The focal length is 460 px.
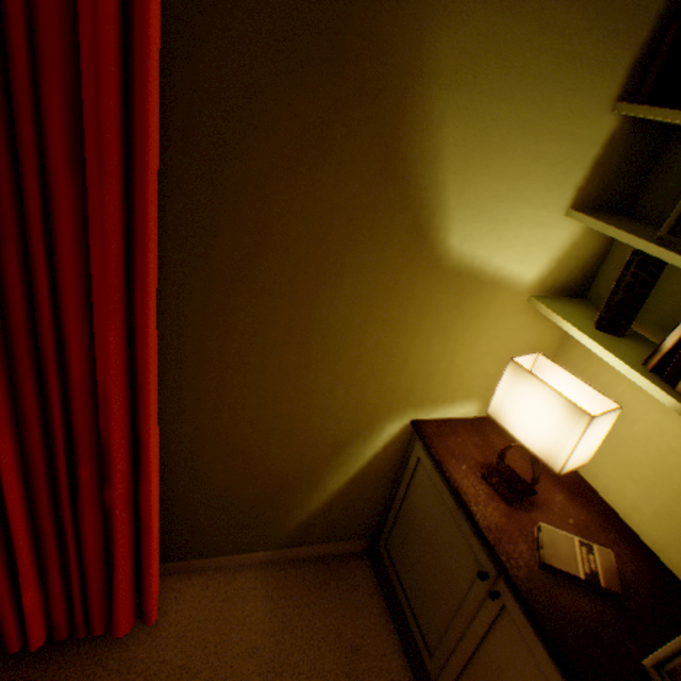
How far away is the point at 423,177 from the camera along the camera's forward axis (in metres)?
1.27

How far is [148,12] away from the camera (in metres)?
0.76

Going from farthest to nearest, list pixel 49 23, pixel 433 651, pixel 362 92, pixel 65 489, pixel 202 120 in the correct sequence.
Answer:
pixel 433 651, pixel 65 489, pixel 362 92, pixel 202 120, pixel 49 23

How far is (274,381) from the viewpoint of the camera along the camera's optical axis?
1490 millimetres

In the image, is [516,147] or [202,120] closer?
[202,120]

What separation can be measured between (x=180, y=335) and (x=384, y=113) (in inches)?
31.7

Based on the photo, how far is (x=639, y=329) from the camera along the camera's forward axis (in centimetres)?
151

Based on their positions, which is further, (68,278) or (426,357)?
(426,357)

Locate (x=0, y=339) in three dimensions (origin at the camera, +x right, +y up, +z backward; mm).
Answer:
(-741, 2, -978)

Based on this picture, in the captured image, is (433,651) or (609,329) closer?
(609,329)

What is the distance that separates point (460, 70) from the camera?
45.0 inches

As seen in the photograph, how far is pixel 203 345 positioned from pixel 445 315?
782 mm

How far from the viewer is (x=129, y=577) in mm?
1445

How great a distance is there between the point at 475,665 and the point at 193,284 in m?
1.40

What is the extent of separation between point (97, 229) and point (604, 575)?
153cm

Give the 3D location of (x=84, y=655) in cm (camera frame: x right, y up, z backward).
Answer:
(-87, -106, -156)

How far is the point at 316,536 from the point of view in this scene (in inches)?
78.6

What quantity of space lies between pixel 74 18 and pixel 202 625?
6.14 ft

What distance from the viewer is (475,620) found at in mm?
1433

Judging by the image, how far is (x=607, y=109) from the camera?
1322mm

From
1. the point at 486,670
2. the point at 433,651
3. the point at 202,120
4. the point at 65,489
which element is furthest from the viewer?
the point at 433,651

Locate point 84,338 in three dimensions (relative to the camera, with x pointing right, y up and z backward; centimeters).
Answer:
(-58, 1, -102)

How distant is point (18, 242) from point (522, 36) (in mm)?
1249
